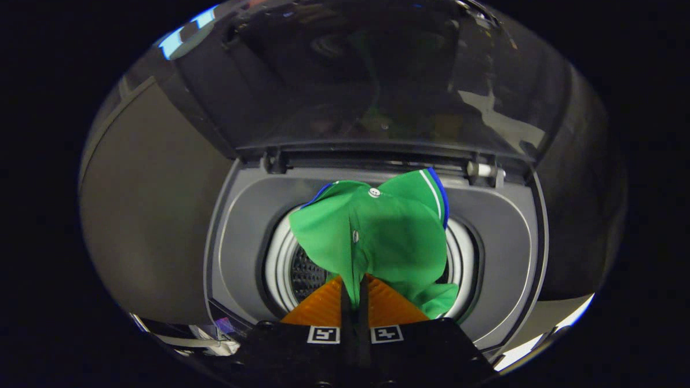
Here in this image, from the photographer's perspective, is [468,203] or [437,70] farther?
[468,203]

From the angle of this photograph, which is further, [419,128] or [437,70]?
[419,128]

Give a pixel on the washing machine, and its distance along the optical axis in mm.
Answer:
(503, 239), 148 mm

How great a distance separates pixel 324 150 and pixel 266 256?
194 mm

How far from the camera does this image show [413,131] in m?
0.164

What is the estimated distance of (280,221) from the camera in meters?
0.268

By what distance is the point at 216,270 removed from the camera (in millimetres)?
191

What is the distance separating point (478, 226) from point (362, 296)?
18.1 centimetres

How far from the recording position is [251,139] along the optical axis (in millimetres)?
218

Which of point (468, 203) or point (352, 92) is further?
point (468, 203)

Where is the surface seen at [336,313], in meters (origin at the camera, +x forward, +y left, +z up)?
(0.086, 0.006, -0.079)

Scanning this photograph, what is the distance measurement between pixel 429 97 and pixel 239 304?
32.0 cm

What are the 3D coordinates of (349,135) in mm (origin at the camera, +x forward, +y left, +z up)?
(188, -4, 70)

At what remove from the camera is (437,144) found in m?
0.170

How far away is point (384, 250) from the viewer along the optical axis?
0.140 m

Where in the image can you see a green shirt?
(380,233)

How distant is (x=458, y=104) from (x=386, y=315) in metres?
0.187

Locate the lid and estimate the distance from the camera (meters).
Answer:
[357,70], 0.117 meters

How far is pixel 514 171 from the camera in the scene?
156 mm

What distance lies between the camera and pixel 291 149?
0.728 ft
